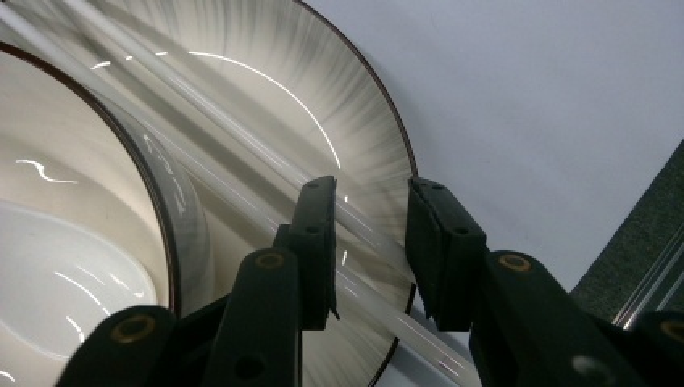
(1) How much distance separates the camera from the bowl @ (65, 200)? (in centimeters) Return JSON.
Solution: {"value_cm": 12.4}
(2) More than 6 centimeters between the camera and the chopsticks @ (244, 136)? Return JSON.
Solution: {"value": true}
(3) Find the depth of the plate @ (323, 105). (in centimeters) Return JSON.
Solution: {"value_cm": 13.2}
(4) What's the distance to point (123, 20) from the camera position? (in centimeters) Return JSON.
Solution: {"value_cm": 13.2}
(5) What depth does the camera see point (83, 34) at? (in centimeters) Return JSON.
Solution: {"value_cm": 13.2}
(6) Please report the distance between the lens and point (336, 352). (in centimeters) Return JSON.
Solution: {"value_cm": 12.9}
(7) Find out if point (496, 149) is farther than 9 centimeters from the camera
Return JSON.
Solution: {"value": true}
